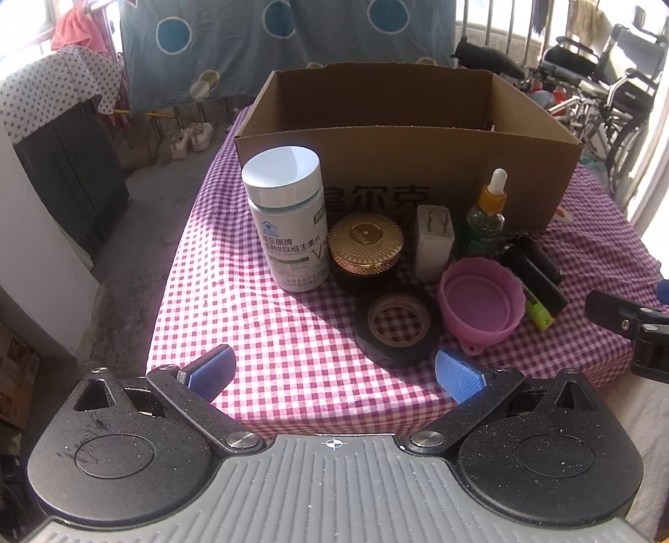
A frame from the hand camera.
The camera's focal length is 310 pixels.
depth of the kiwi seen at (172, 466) no kiwi in this image
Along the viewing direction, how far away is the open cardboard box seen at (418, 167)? 8.9 in
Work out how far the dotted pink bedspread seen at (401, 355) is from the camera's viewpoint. can't see any dotted pink bedspread
